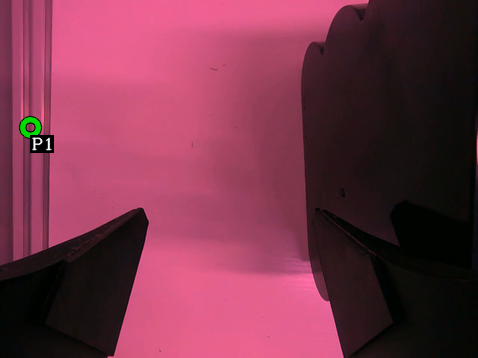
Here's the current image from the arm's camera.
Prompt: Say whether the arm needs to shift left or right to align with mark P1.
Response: left

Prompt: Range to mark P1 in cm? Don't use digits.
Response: twenty-five centimetres

